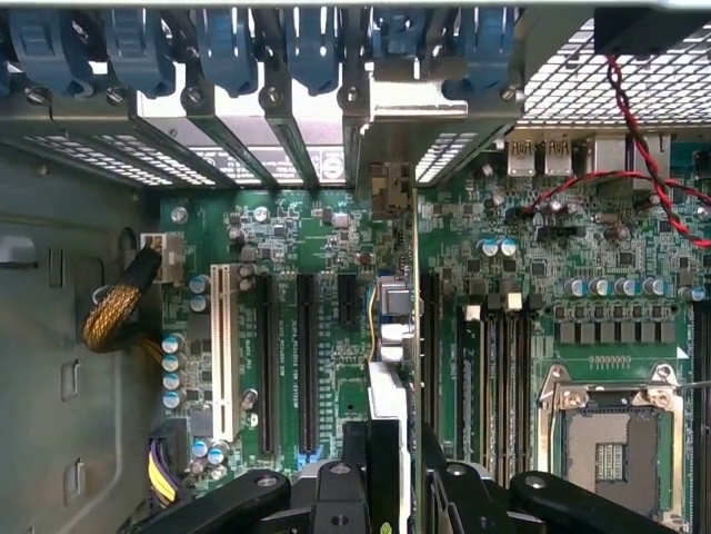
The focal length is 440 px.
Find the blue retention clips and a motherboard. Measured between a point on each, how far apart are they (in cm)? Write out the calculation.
Blue retention clips: at (223, 46), depth ≈ 9.8 cm
Motherboard: at (323, 223), depth ≈ 22.3 cm
Gap in the image plane ≈ 3.0 cm
Depth gap = 22.3 − 9.8 = 12.5 cm
Total distance = √(gap in the image plane² + depth gap²) = √(3.0² + 12.5²) = 12.9 cm
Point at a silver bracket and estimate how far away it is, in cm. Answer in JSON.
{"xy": [406, 106], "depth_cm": 11.2}
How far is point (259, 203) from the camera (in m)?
0.223
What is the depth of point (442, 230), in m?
0.224
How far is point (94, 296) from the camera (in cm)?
17.3
